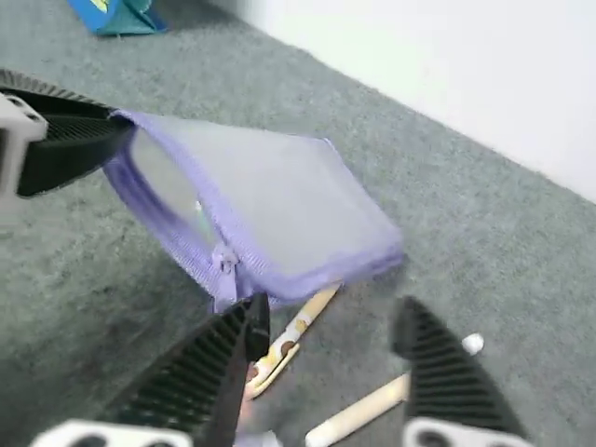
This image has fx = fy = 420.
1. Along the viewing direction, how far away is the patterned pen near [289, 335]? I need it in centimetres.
27.3
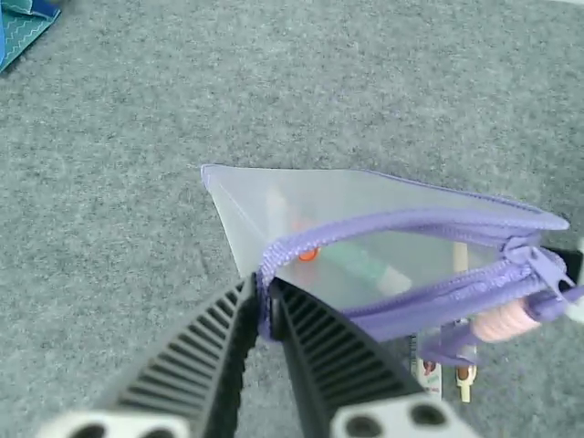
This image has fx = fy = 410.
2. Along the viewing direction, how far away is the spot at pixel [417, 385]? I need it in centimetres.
8.3
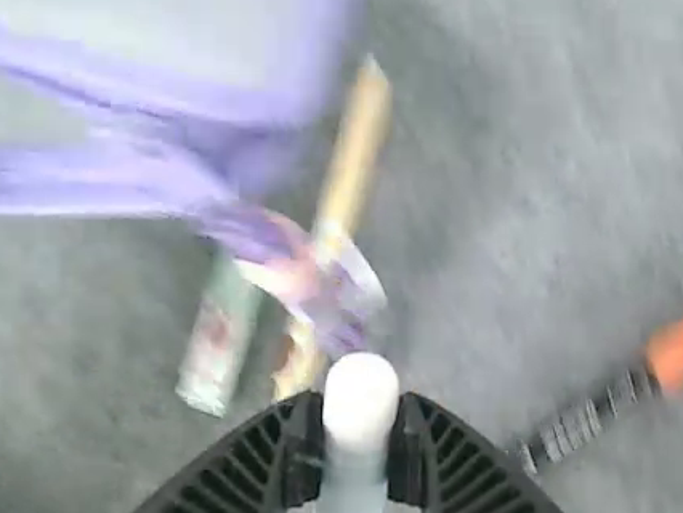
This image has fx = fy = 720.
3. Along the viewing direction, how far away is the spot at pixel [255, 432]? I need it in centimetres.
11.6
